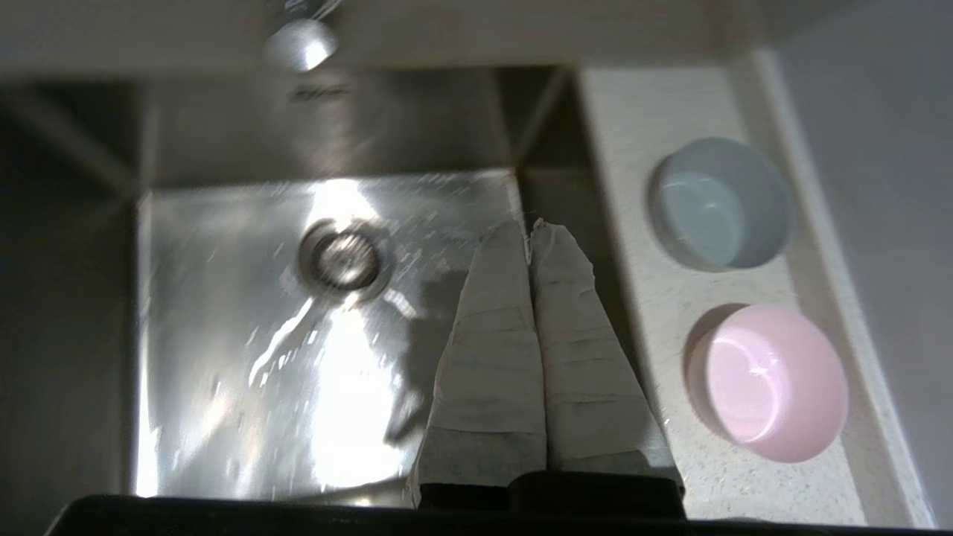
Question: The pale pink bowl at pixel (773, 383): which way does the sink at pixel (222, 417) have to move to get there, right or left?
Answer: right

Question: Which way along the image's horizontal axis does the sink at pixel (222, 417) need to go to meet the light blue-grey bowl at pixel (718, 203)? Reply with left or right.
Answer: right

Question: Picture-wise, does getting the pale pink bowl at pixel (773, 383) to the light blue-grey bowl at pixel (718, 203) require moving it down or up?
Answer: up

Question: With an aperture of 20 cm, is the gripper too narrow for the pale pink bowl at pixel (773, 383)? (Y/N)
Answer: N.

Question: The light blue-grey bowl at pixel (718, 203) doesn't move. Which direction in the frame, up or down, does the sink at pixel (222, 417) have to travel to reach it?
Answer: up

